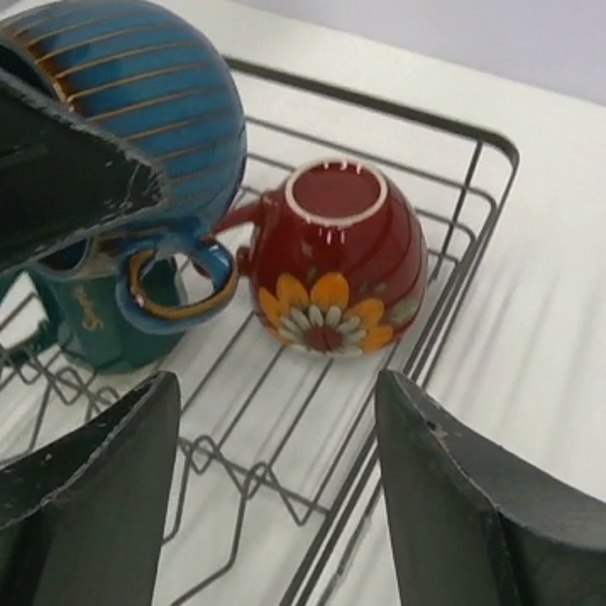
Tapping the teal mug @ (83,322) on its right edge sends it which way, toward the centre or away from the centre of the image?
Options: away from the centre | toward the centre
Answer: away from the centre
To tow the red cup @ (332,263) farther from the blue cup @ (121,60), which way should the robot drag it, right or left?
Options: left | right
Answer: right
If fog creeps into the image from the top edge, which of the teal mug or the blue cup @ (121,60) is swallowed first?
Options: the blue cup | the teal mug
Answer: the blue cup
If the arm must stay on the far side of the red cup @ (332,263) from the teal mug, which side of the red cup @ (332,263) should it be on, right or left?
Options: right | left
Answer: right
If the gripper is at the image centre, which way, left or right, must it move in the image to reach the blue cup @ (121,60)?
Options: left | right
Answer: left
